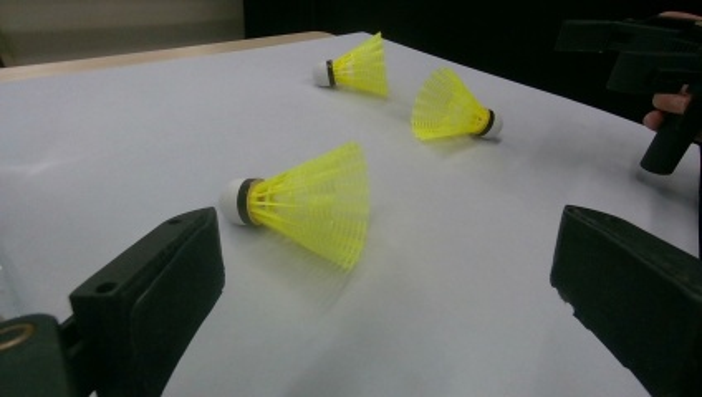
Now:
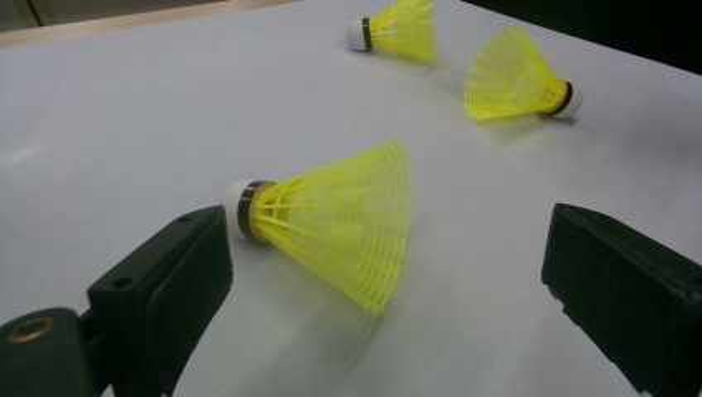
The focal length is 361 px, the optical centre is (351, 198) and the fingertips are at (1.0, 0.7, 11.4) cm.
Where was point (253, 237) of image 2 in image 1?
[250, 222]
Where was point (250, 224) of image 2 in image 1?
[248, 211]
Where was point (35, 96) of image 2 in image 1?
[42, 121]
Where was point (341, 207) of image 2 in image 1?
[316, 196]
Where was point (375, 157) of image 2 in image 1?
[340, 157]
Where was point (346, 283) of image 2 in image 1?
[322, 254]
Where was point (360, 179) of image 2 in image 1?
[329, 175]
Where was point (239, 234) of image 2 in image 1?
[237, 220]
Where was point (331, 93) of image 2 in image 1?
[302, 120]
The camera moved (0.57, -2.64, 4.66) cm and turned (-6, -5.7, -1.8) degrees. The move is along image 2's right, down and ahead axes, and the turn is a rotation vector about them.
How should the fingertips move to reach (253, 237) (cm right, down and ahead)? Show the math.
Same point in image 1: (250, 222)
Lens distortion: small
Corrected for the turn = (250, 222) rotated by (6, 5.7, 1.8) degrees = (288, 181)
Disparity in y = 181 - 237 = -56 px
Pixels from centre = 181 - 198 = -17 px
Depth = (focal length * move down - pixels from centre * move ahead) / disparity = (361 * (-2.64) - (-17) * 4.66) / (-56) = (-953.04 - (-79.22)) / (-56) = -873.82 / (-56) = 15.6 cm
Right of the camera = (x - centre x) * depth / focal length = (253 - 351) * 15.6 / 361 = -4.2 cm
Down from the camera = (y - centre y) * depth / focal length = (237 - 198) * 15.6 / 361 = 1.7 cm
Offset = (right, down, depth) - fingertips = (-4.2, 1.7, 15.6) - (1.0, 0.7, 11.4) = (-5.2, 1.0, 4.2) cm
Between the fingers? no
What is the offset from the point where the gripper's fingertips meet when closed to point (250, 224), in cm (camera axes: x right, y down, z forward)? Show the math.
Same point in image 1: (248, 211)
Lens distortion: small
Corrected for the turn = (248, 211) rotated by (6, 5.7, 1.8) degrees = (286, 171)
Disparity in y = 171 - 224 = -53 px
Pixels from centre = 171 - 198 = -27 px
Depth = (focal length * move down - pixels from centre * move ahead) / disparity = (361 * (-2.64) - (-27) * 4.66) / (-53) = (-953.04 - (-125.82)) / (-53) = -827.22 / (-53) = 15.6 cm
Right of the camera = (x - centre x) * depth / focal length = (250 - 351) * 15.6 / 361 = -4.4 cm
Down from the camera = (y - centre y) * depth / focal length = (224 - 198) * 15.6 / 361 = 1.1 cm
Offset = (right, down, depth) - fingertips = (-4.4, 1.1, 15.6) - (1.0, 0.7, 11.4) = (-5.4, 0.4, 4.2) cm
Between the fingers? no
